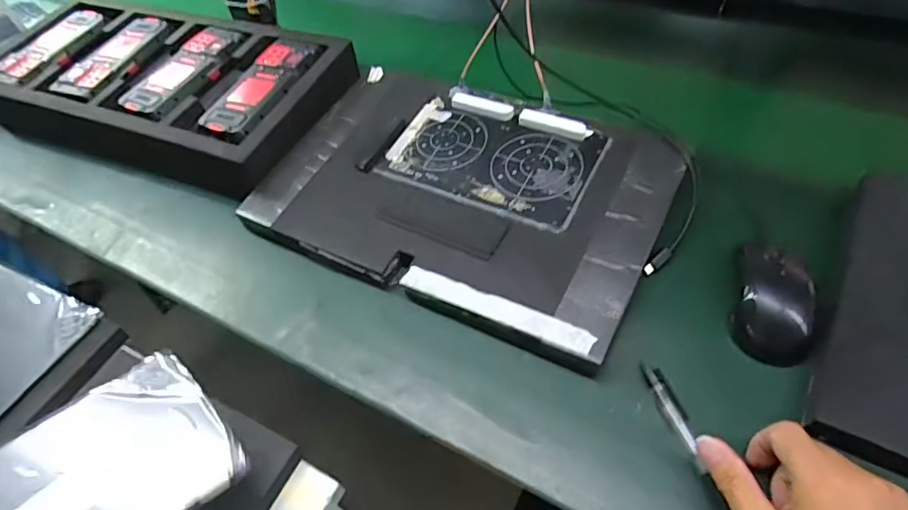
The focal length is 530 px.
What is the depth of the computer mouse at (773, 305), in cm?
43.9
